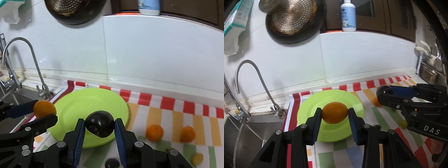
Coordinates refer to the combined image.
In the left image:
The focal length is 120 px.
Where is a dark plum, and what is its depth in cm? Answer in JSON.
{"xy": [100, 124], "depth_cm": 11.1}
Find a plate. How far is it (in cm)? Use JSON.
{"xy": [78, 103], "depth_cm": 36.3}
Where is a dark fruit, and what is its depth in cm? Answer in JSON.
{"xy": [112, 164], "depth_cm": 18.7}
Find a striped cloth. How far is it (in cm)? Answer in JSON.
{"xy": [195, 111], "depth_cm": 27.3}
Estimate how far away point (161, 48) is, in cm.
27.3
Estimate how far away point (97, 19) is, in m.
0.298
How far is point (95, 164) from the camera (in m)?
0.207
